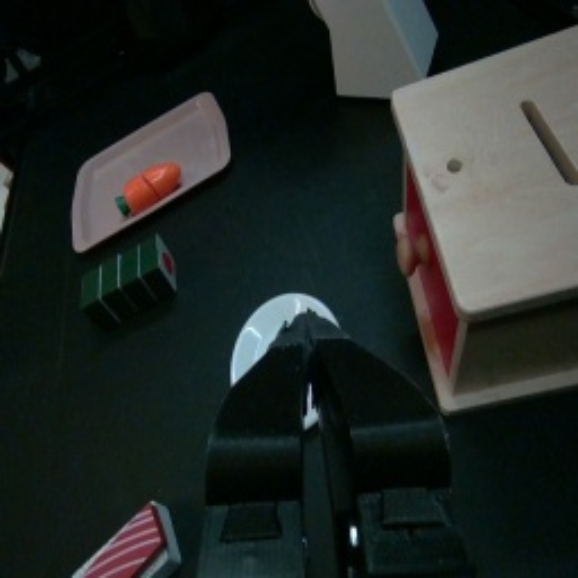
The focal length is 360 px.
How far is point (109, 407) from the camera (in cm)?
31.7
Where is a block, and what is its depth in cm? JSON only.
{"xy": [147, 547], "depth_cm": 22.6}
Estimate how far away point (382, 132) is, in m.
0.376
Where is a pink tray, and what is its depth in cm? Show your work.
Location: (193, 136)
Opposite edges: (73, 215), (223, 123)
Size in the image = sqrt((223 - 73)**2 + (215 - 123)**2) = 176 px
True size ~ 20.6 cm
Distance = focal length * true size / size in the image = 360 * 20.6 / 176 = 42.1 cm
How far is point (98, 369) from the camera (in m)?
0.339
